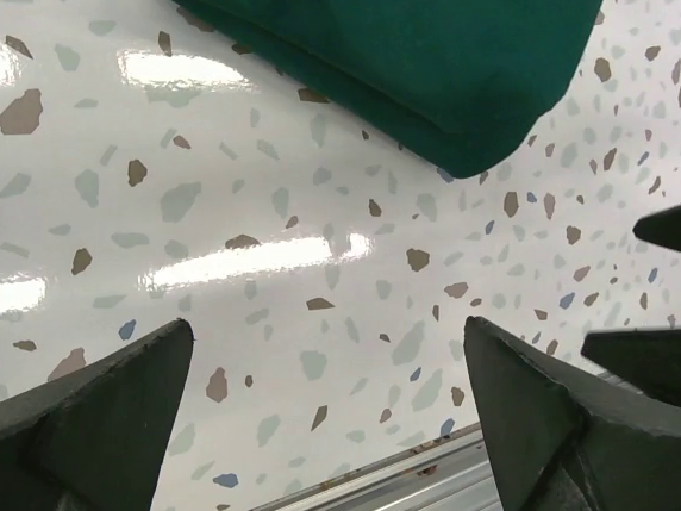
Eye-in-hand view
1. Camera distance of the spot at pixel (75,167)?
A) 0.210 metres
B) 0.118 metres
A) 0.210 metres
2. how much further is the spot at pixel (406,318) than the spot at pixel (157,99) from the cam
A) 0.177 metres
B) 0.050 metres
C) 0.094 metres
C) 0.094 metres
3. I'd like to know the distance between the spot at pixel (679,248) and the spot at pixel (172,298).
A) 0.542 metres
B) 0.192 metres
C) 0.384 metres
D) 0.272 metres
D) 0.272 metres
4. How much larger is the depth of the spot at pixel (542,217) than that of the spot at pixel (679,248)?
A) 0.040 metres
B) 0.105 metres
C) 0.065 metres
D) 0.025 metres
B) 0.105 metres
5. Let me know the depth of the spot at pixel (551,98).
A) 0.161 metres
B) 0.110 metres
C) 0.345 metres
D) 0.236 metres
D) 0.236 metres
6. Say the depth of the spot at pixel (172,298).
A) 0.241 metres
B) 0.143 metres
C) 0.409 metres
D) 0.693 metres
A) 0.241 metres
